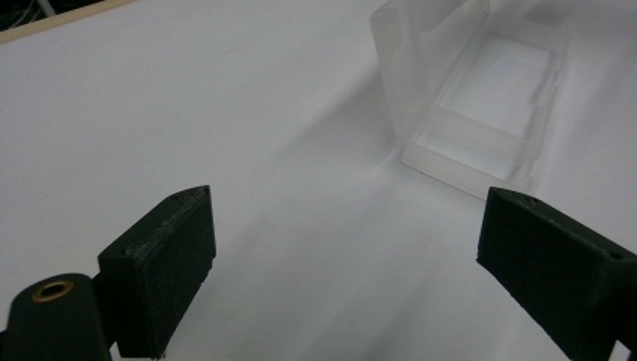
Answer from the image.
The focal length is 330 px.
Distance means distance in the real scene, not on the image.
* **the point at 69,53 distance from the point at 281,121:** 0.213 meters.
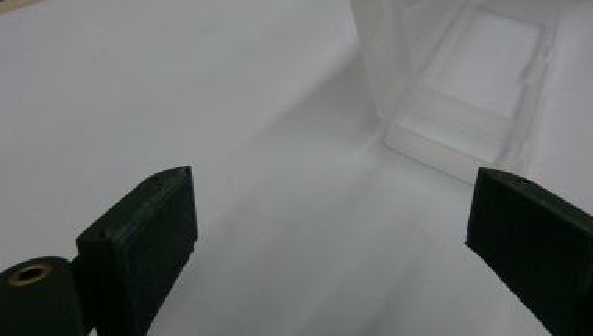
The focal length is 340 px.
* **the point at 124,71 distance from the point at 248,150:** 0.129 meters.
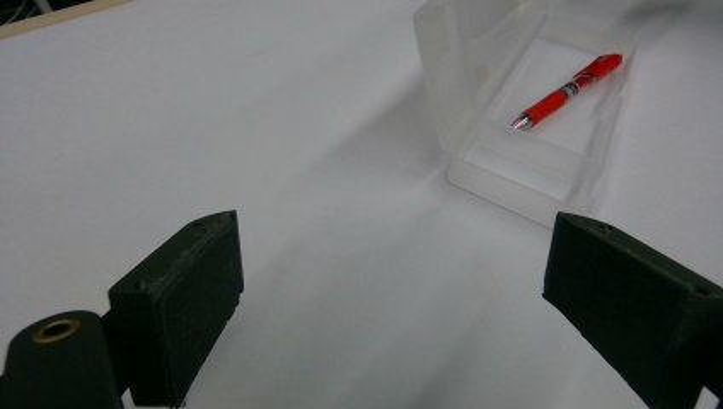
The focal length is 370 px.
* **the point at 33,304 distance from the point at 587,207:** 0.276 meters.
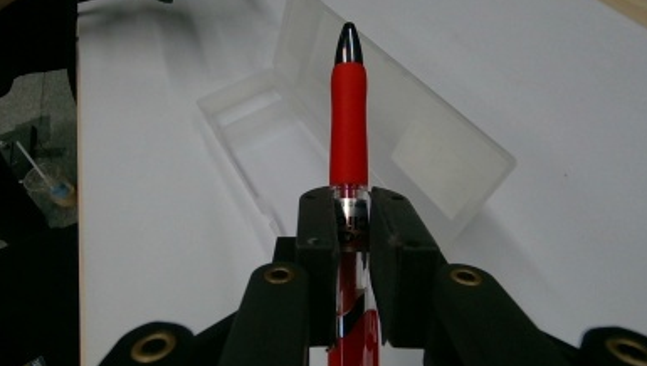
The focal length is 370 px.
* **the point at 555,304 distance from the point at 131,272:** 0.260 meters.
